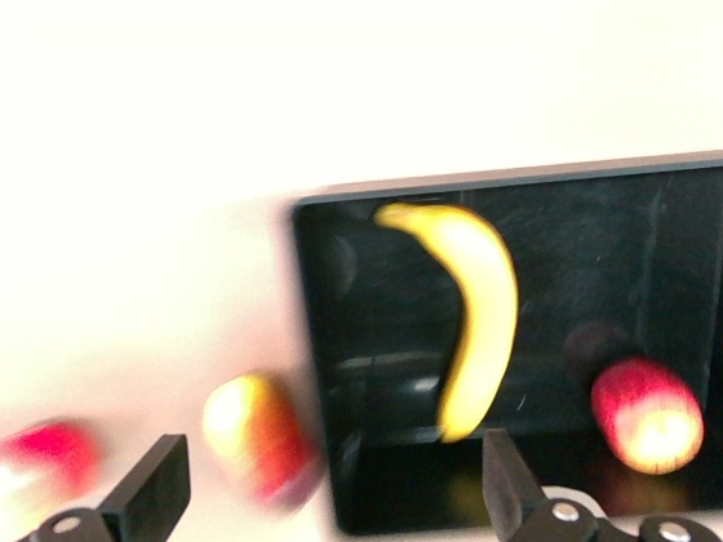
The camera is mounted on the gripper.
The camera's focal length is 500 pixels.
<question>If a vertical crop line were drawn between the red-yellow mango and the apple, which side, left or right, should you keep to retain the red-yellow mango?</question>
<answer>left</answer>
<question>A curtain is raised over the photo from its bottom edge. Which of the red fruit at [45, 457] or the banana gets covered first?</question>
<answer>the red fruit</answer>
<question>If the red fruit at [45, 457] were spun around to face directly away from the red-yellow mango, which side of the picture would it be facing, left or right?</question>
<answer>left</answer>
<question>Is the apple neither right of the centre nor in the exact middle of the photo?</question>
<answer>no</answer>
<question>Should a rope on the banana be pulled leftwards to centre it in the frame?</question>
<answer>yes</answer>
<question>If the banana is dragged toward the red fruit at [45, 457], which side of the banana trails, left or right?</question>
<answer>right</answer>
